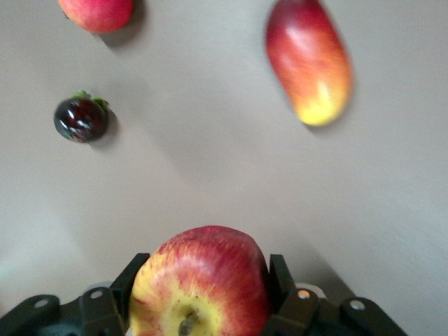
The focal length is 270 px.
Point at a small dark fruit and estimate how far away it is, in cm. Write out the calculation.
Position in the image: (81, 115)
Edges: (72, 140), (91, 97)
Size in pixels = √((91 - 72)² + (140 - 97)²) = 47 px
Actual size ≈ 5.8 cm
Depth = focal length · actual size / size in pixels = 270 · 5.8 / 47 = 33.3 cm
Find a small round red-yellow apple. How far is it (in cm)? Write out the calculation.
Position in the image: (204, 279)
Edges: (134, 281), (267, 281)
Size in pixels = 267 - 134 = 133 px
Actual size ≈ 6.1 cm
Depth = focal length · actual size / size in pixels = 270 · 6.1 / 133 = 12.4 cm
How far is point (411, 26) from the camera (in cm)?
24.8
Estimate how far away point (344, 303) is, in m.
0.104
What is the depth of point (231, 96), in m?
0.308
